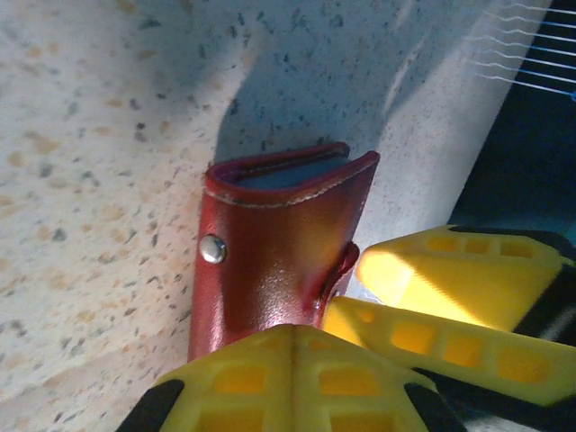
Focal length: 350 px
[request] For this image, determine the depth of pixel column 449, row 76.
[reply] In camera coordinates, pixel column 449, row 76 has a depth of 22.2 cm.
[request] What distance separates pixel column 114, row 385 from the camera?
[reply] In camera coordinates, pixel column 114, row 385 has a depth of 8.8 cm.
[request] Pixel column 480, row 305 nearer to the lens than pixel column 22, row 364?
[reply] no
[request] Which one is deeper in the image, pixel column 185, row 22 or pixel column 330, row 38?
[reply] Of pixel column 330, row 38 and pixel column 185, row 22, the one farther from the camera is pixel column 330, row 38.
